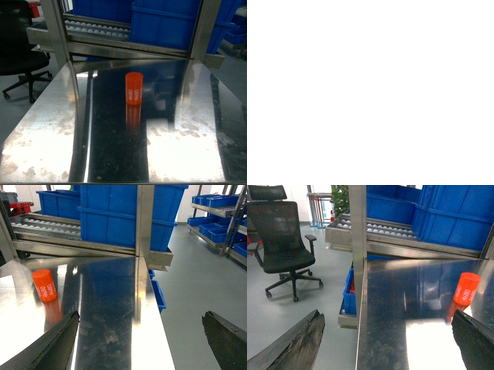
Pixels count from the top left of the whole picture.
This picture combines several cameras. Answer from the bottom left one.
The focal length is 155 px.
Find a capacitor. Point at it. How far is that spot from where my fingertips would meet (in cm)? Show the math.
Where the fingertips would meet: at (139, 315), depth ≈ 10.1 cm
Capacitor: at (44, 285), depth ≈ 41.1 cm
Ahead = object depth - fingertip depth = 41.1 - 10.1 = 31.0 cm
Right of the fingertips ≈ -22.7 cm
Down from the fingertips ≈ -1.0 cm
Total distance = √(ahead² + right² + down²) = √(31.0² + (-22.7)² + (-1.0)²) = 38.4 cm
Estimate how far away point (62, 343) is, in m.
0.078
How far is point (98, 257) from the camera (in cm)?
74.2
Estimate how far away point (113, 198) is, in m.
0.695
